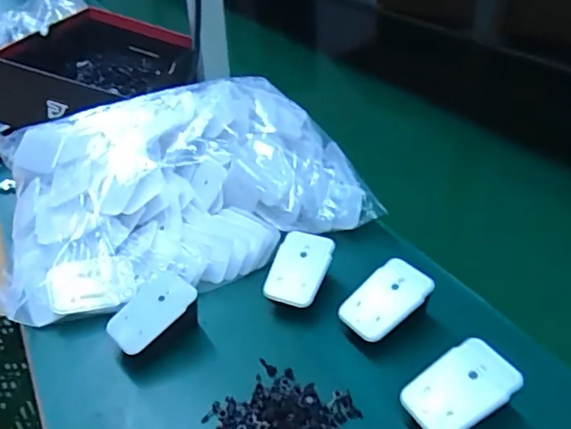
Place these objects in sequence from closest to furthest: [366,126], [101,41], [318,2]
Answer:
[101,41], [366,126], [318,2]

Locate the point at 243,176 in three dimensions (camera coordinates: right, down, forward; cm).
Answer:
(-4.1, -3.7, 52.5)

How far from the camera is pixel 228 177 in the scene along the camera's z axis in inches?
20.83

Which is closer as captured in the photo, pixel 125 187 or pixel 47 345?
pixel 47 345

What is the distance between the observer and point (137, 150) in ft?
1.704

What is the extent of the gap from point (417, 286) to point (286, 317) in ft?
0.361

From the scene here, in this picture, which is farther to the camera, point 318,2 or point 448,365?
point 318,2

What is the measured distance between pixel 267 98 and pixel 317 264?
20.6 cm

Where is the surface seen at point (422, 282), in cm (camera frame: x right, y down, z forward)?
(10.5, 5.3, 42.3)

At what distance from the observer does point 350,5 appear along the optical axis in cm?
126.6

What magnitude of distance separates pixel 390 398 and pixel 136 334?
19.1cm

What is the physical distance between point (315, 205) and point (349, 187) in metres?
0.038

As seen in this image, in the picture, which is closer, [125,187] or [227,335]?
[227,335]

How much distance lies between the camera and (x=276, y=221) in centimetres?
52.1

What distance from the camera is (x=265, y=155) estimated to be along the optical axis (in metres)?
0.510

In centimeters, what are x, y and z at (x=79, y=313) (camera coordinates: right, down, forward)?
(-17.3, 8.4, 44.5)

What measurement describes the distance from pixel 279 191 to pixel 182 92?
171 mm

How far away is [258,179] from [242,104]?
9.4 cm

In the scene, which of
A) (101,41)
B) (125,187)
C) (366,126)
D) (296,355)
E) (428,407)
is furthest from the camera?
(366,126)

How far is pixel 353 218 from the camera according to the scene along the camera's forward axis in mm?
519

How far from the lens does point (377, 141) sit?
1014 millimetres

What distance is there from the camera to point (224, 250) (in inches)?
19.40

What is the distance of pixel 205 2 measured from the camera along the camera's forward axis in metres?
0.692
